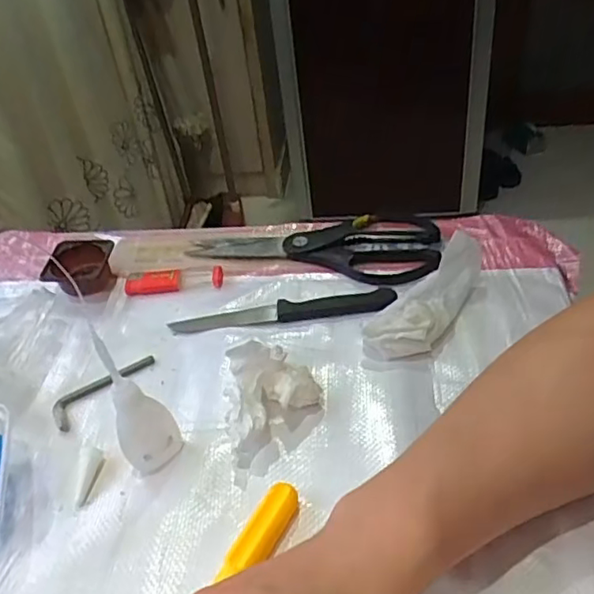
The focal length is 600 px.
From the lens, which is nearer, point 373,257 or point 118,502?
point 118,502

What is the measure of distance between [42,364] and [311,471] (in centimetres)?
23.8

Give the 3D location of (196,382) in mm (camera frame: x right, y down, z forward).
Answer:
(-73, 62, 438)

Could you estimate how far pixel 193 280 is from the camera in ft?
1.715

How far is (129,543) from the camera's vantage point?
0.342 meters

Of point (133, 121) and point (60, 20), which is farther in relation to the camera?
point (133, 121)

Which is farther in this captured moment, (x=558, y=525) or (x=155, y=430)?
(x=155, y=430)

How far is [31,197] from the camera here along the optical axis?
1157 millimetres

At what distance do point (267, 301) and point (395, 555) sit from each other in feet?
0.889

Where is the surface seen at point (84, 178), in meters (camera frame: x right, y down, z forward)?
(-0.477, -0.265, 1.351)

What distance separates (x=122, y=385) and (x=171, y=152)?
5.416 ft

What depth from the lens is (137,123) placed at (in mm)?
1635

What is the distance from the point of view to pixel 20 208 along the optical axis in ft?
3.711

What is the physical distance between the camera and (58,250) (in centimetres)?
54.5

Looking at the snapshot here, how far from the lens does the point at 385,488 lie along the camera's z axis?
0.300 meters

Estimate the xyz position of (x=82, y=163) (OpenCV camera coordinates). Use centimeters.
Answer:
(-47.9, -29.8, 134.4)

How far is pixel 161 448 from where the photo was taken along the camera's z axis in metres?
0.375

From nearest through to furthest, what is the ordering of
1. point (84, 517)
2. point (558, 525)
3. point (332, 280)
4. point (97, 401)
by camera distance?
point (558, 525), point (84, 517), point (97, 401), point (332, 280)

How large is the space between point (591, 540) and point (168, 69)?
1856 mm

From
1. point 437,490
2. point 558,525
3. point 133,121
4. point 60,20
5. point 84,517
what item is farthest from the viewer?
point 133,121

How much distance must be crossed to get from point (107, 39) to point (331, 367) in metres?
1.300

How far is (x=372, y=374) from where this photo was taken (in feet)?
1.390

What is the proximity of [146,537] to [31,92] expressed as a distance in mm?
1029
